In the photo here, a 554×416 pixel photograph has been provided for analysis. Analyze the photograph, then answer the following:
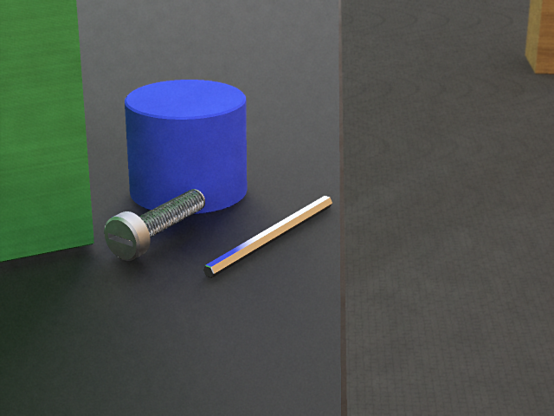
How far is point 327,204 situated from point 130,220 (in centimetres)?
9.6

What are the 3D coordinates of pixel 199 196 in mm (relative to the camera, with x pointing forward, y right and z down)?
(474, -33, -5)

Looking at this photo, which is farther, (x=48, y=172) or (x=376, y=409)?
(x=376, y=409)

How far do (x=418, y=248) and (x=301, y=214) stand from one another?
1877mm

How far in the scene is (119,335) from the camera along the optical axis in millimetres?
392

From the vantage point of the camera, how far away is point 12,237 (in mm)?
437

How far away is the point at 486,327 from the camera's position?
6.655 ft

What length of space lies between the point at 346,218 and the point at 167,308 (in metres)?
2.064

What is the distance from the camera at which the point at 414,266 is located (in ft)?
7.386

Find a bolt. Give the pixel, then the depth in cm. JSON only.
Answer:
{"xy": [138, 230], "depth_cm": 43.6}

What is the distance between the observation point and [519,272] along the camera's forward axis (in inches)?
87.69

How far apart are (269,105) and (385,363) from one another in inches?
52.98

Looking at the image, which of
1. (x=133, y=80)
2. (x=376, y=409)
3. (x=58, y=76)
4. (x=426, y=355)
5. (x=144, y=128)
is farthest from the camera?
(x=426, y=355)

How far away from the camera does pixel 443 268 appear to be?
224.4cm

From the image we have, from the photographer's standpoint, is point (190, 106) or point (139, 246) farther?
point (190, 106)

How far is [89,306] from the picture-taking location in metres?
0.411

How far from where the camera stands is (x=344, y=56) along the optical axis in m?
3.633

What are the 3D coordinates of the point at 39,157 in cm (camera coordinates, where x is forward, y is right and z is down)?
(42.9, -9.2, -2.0)
